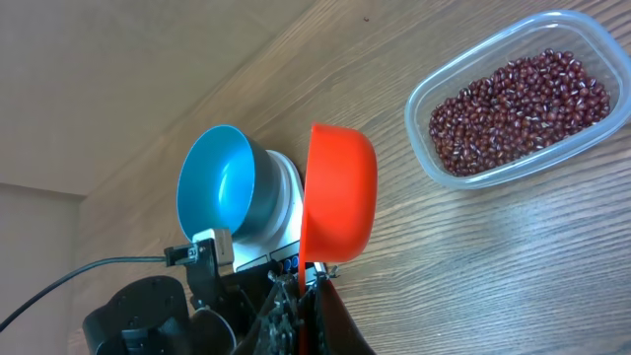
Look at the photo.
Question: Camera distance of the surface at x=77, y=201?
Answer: That's 987 millimeters.

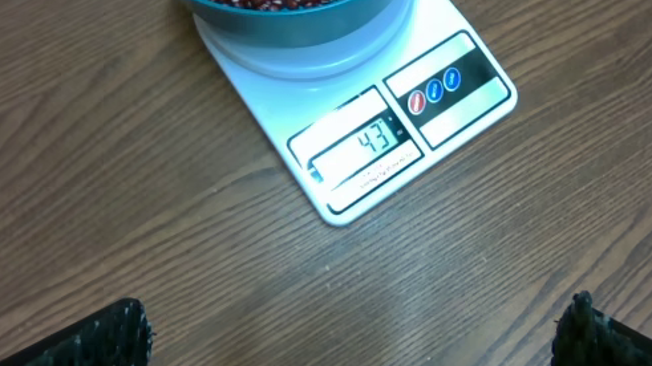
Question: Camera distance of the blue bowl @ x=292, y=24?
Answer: That's 205 millimeters.

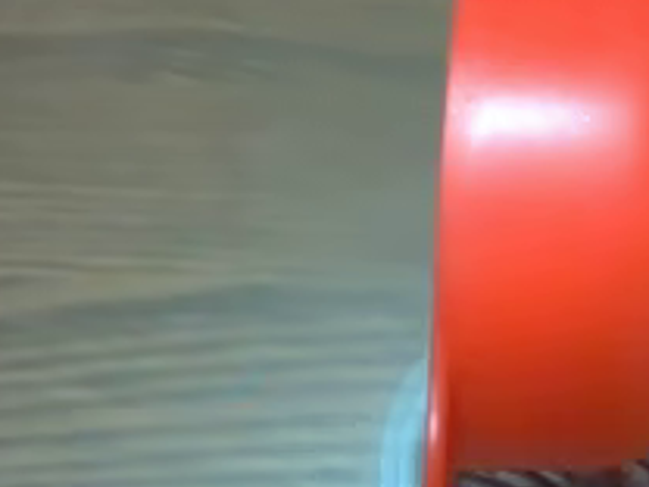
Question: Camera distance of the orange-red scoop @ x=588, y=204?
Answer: That's 89 millimeters.

